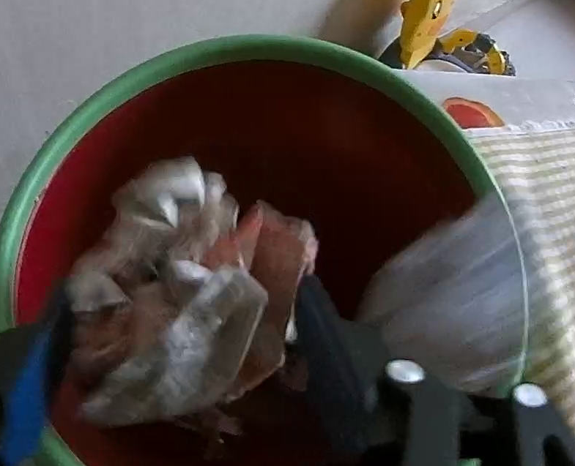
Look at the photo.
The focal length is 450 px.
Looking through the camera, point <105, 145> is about 8.1 inches away.
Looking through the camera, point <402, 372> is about 3.2 inches away.
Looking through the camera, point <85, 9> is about 12.7 inches away.
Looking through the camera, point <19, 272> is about 6.1 inches away.
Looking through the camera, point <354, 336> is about 3.7 inches away.
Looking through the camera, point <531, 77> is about 47.6 inches away.
